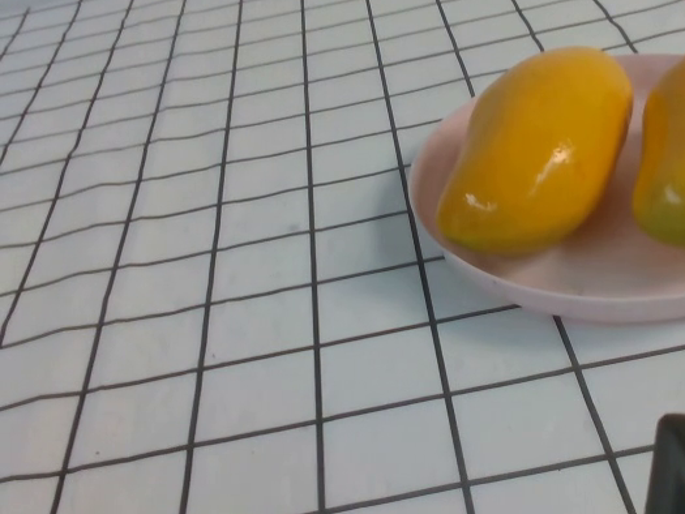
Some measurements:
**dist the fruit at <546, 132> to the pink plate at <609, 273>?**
0.062 metres or so.

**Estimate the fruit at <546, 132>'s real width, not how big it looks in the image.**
Just about 0.060 metres.

